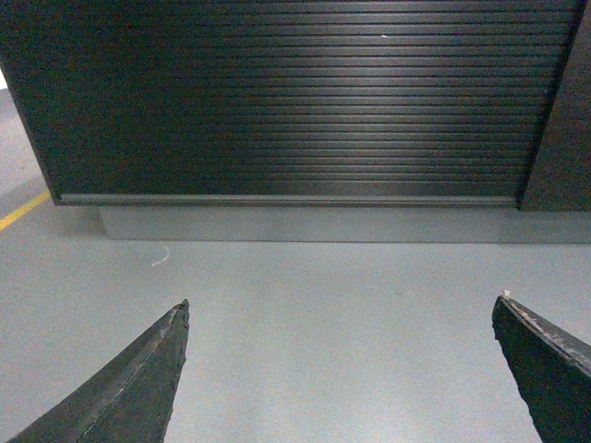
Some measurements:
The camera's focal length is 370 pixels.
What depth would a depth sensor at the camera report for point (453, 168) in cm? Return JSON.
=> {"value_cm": 97.7}
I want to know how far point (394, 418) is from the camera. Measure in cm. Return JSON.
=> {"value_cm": 68.3}
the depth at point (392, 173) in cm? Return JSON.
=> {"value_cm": 99.0}
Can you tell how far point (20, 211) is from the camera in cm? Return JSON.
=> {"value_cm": 139.6}
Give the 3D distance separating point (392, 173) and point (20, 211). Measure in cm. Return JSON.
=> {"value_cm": 137.4}
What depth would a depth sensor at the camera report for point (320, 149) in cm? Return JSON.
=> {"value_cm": 96.8}
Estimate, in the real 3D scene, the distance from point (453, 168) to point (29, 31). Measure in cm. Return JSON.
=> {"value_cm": 108.0}
